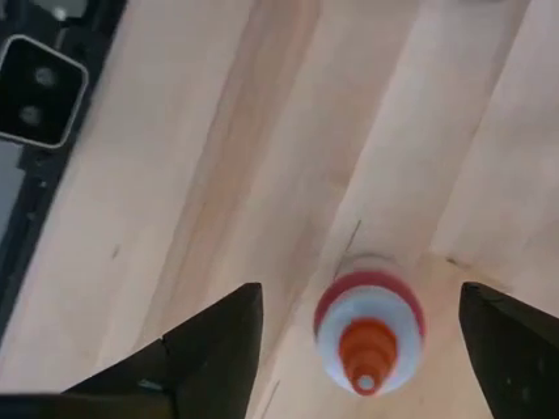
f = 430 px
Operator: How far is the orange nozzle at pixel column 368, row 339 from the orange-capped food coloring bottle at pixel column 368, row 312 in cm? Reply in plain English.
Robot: Around 0.8 cm, point to point.
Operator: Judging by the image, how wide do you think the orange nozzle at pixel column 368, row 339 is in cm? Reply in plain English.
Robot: About 1.4 cm across.
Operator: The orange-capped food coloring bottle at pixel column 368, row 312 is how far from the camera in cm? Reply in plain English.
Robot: 11.0 cm from the camera.
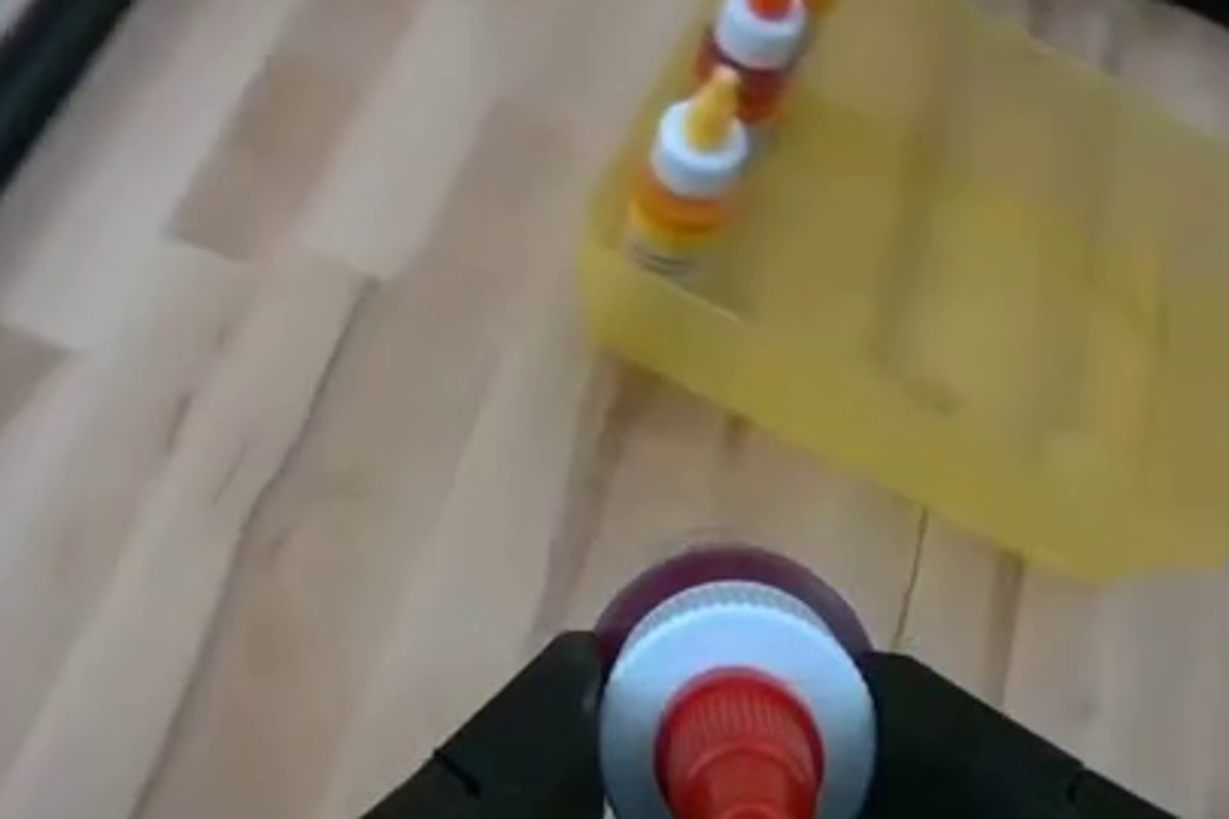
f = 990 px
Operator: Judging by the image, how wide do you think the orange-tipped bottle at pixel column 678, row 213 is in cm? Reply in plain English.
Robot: About 2.8 cm across.
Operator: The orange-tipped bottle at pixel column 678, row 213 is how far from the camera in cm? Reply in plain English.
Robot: 31.1 cm from the camera.
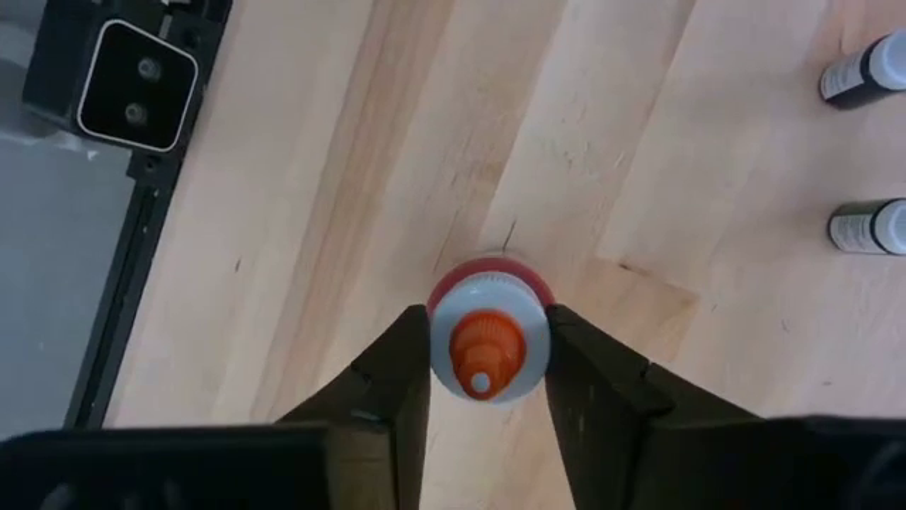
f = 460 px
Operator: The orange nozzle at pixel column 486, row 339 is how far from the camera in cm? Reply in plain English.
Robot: 9.1 cm from the camera.
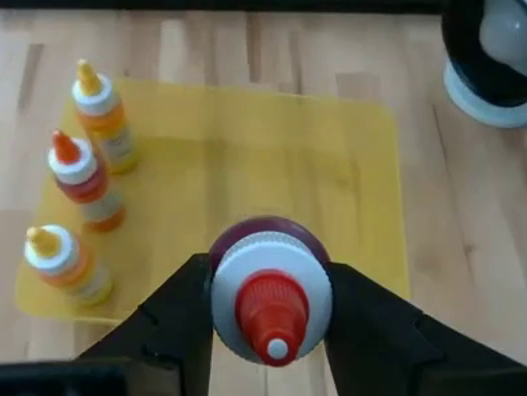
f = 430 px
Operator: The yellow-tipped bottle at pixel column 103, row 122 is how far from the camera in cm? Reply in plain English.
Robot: 30.6 cm from the camera.
